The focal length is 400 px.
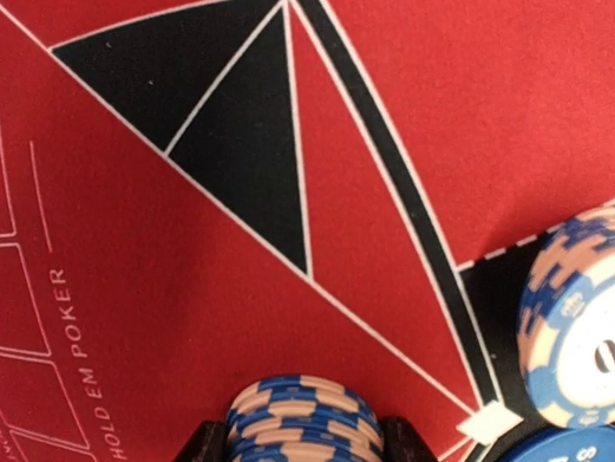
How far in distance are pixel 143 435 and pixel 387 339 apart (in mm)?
78

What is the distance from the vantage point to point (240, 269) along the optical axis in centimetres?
8.4

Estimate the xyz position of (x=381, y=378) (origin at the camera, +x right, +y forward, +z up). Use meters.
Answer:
(0.017, 0.087, -0.034)

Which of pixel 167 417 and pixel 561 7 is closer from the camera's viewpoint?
pixel 561 7

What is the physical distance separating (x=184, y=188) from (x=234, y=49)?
3.0 centimetres

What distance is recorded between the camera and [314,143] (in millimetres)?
76

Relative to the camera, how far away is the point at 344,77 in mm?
72

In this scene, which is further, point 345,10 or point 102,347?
point 102,347

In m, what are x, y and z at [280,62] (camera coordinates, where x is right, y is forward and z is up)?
(-0.005, 0.073, 0.033)

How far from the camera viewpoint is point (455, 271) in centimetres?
7.9

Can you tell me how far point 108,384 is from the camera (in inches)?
3.88

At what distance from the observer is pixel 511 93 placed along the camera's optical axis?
6.9 cm

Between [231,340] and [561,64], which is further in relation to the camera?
[231,340]

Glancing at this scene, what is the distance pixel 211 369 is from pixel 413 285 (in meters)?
0.052

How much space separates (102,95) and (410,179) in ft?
0.225

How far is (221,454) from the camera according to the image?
0.076 metres

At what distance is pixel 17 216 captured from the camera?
8.9cm

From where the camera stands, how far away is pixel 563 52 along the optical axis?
0.065 m

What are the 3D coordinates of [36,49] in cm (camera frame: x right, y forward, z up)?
(-6.7, 7.7, 4.5)

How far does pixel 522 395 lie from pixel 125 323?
10.1cm
